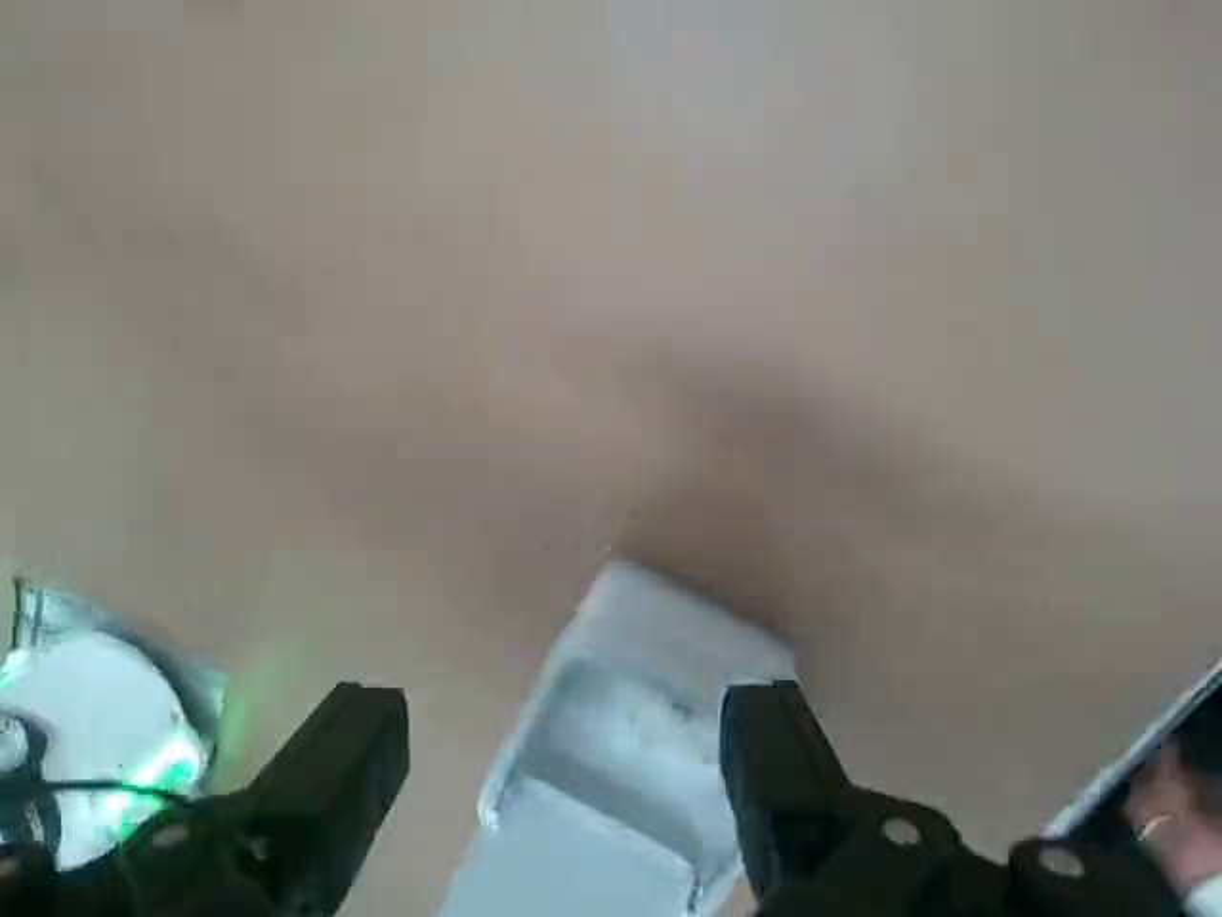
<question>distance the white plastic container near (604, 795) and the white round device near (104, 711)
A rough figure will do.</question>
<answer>41 cm or so.</answer>
